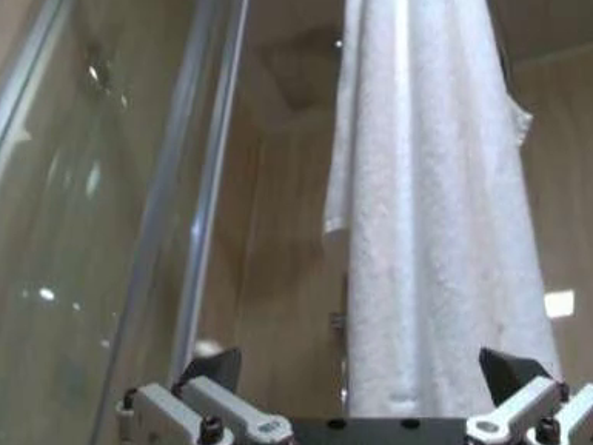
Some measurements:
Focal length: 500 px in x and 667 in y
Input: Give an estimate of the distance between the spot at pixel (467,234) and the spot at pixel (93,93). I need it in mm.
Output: approx. 784 mm
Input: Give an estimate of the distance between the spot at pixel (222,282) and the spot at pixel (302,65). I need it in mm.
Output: approx. 530 mm
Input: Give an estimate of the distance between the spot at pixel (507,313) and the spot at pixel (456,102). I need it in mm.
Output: approx. 207 mm
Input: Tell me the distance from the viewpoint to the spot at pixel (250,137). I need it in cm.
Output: approx. 174.2 cm
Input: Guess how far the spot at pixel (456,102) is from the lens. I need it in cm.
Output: approx. 60.2 cm
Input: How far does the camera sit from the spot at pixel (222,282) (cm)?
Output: approx. 150.4 cm
